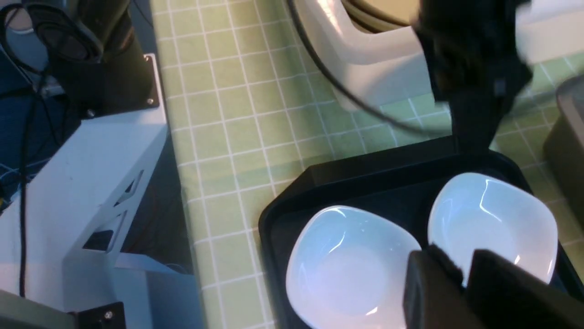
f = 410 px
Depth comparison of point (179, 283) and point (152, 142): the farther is point (179, 283).
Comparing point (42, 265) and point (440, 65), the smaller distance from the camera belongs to point (440, 65).
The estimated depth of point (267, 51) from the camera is fifty-two centimetres.
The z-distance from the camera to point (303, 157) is forty-six centimetres.
